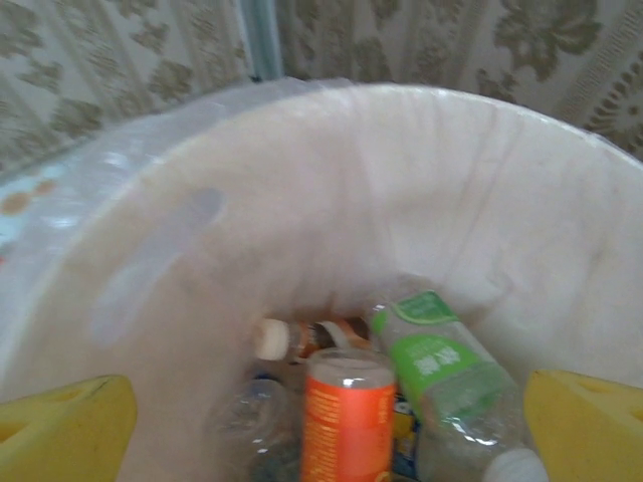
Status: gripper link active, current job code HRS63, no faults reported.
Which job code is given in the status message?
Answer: HRS63
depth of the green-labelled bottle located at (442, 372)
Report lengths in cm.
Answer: 23.7 cm
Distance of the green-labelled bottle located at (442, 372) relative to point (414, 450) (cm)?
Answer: 6.9 cm
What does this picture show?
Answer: A view down into a large pale tub holding several bottles, with yellow gripper fingers at the lower edges and patterned wallpaper behind.
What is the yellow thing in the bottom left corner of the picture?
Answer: A gripper finger
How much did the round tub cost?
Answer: The photo can't tell me that.
